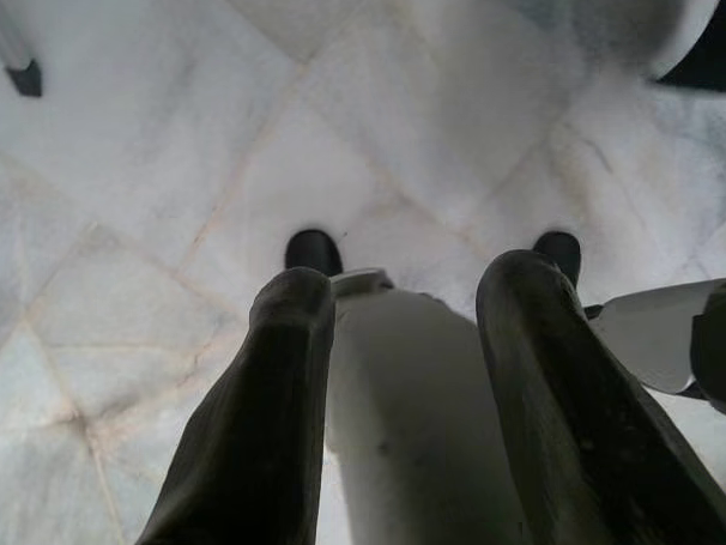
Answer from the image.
Based on this photo, what's the distance between the surface at 43,126 and the surface at 657,216?
approx. 76.6 cm

Would the surface at 43,126 be more than 74 cm from the camera in this shot?
no

How far into the scene is the surface at 657,216, counting from the camera?
approx. 64.1 cm

